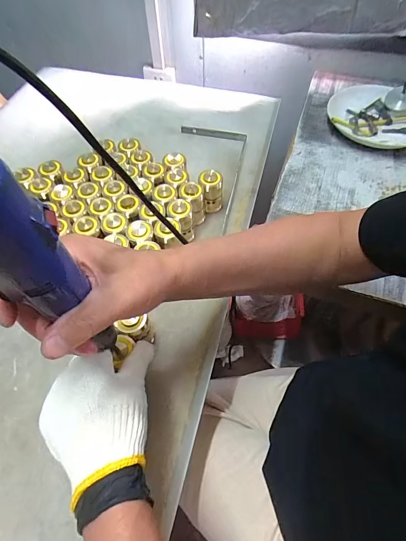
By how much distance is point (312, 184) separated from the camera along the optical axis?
567 mm

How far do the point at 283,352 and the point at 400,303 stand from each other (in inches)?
30.02

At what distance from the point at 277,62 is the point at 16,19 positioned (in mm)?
783

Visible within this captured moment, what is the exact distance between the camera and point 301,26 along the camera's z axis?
657 mm

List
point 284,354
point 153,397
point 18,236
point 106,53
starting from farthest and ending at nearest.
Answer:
point 284,354 > point 106,53 > point 153,397 > point 18,236

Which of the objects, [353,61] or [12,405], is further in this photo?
[353,61]

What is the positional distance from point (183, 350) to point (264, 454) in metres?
0.184

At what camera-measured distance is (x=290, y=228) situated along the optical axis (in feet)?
1.186

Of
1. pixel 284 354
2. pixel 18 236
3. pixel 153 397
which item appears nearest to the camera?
pixel 18 236

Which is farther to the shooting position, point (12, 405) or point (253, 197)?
point (253, 197)

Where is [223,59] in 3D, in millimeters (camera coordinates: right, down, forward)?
(49, -497, 751)

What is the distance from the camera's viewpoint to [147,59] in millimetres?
851

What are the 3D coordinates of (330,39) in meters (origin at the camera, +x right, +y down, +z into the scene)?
(0.272, -0.494, 0.681)

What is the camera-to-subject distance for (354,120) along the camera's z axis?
2.013 feet

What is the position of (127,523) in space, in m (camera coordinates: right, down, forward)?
(-0.053, 0.177, 0.223)

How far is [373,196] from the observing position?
55.0 centimetres

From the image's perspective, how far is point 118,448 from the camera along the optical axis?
0.260 metres

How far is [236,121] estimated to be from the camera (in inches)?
26.91

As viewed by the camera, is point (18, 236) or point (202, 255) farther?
point (202, 255)

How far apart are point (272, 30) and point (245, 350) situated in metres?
0.944

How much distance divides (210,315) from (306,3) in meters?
0.636

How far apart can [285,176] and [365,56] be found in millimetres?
365

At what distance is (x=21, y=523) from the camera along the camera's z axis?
0.325 metres
